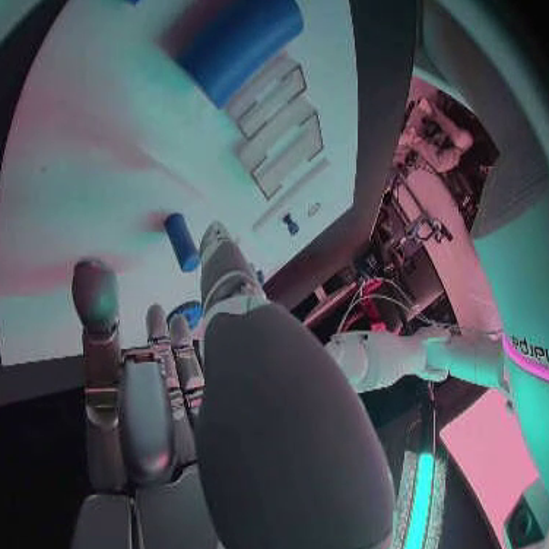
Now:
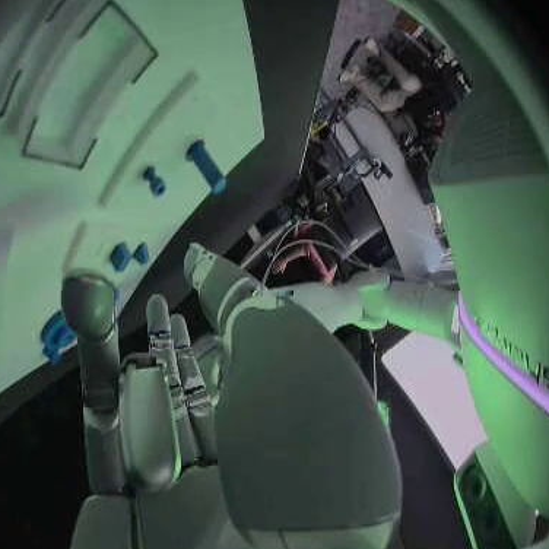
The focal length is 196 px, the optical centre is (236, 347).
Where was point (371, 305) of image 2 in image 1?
[433, 357]
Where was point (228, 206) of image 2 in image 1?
[316, 258]
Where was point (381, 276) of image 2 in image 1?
[443, 330]
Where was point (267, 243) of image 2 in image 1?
[332, 302]
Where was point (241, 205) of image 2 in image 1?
[324, 259]
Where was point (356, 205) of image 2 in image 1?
[418, 268]
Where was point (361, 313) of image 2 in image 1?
[424, 364]
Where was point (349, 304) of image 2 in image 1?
[413, 354]
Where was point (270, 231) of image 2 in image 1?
[335, 291]
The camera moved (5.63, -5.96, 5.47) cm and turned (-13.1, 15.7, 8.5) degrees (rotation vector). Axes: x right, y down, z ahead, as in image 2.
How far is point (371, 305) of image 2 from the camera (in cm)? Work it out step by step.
Same point in image 1: (433, 357)
Lens distortion: too large to triangulate
Estimated depth ≈ 40.7 cm
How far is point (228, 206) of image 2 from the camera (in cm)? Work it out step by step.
Same point in image 1: (316, 258)
Lens distortion: too large to triangulate
Estimated depth ≈ 35.1 cm
